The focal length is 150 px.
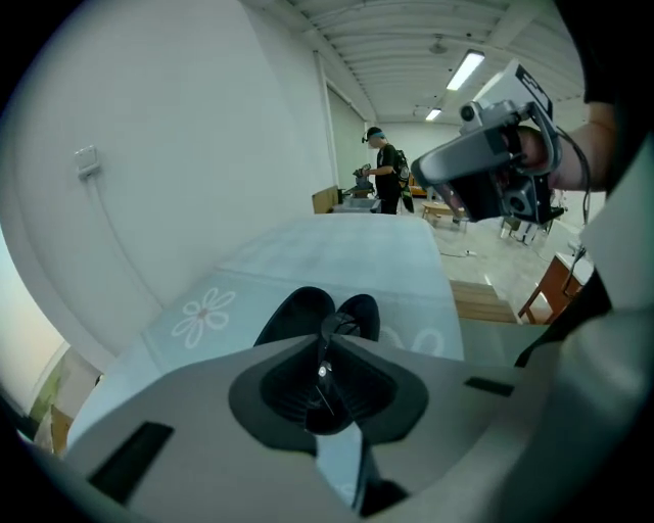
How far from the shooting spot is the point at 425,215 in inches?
104.06

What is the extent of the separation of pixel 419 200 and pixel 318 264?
15.732 ft

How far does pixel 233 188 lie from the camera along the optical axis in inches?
25.54

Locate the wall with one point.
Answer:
(183, 153)

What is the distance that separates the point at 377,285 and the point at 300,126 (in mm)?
1401

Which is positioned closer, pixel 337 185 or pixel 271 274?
pixel 271 274

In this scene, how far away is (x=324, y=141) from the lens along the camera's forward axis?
1.390 meters

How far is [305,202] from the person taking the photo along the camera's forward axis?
1234mm

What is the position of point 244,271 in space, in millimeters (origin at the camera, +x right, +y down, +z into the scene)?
(-209, 27, 364)

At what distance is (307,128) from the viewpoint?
3.576ft

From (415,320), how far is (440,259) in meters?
0.183

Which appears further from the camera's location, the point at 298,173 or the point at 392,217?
the point at 298,173

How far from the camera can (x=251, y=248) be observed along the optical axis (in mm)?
472

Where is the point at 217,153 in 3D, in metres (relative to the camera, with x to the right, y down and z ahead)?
(-0.498, -0.487, 0.526)

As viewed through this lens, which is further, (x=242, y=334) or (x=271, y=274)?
(x=271, y=274)

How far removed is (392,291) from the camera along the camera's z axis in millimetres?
251

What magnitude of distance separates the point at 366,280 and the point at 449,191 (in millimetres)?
200

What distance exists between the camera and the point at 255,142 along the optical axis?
697mm
